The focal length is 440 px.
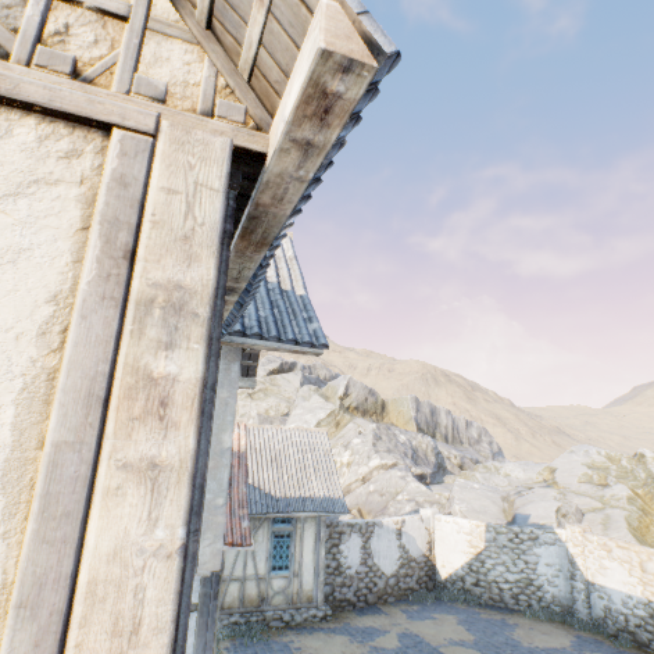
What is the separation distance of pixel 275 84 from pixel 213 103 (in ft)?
1.15

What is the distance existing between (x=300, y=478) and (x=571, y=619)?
10847 millimetres

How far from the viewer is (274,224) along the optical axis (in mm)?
2881

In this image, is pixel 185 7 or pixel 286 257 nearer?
pixel 185 7

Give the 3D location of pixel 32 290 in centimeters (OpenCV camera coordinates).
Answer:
(-114, -14, 171)

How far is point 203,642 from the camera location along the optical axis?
6.05 meters

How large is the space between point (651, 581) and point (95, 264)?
18.8 metres

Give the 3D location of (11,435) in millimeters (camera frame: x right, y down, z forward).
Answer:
(-1121, 382, 1587)

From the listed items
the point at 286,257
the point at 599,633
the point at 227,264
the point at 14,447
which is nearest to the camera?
the point at 14,447

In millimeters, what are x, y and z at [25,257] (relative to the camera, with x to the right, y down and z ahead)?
(-1185, -276, 1731)

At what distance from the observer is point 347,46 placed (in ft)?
5.35

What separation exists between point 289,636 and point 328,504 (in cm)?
407

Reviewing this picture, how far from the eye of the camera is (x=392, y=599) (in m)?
17.9

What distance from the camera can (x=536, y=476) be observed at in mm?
28192

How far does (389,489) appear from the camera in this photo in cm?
2671

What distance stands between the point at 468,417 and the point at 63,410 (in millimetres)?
84013

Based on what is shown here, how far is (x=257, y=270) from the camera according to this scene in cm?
371

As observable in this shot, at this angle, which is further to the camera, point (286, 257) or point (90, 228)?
point (286, 257)

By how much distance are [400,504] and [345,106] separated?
83.1 feet

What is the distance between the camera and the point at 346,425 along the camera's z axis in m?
39.2

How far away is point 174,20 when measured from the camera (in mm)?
2357

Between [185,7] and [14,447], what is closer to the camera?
[14,447]

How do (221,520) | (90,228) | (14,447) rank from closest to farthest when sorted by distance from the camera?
1. (14,447)
2. (90,228)
3. (221,520)
